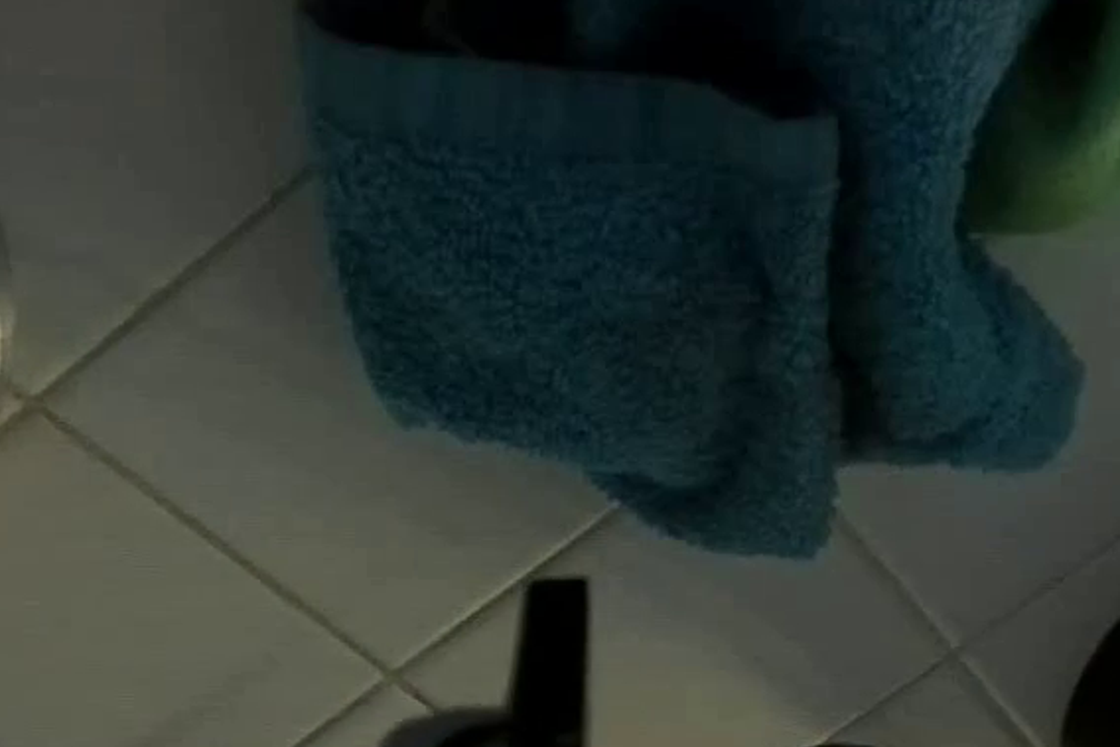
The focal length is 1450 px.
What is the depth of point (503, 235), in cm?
25.4
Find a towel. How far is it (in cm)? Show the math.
Pixel: (610, 274)
Edges: (314, 159), (973, 159)
Size in the image = 973 - 314 = 659 px
Physical size ~ 11.3 cm
Depth = focal length * physical size / size in the image = 1450 * 11.3 / 659 = 24.9 cm
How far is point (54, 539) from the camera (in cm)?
32.2
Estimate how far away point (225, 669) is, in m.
0.355
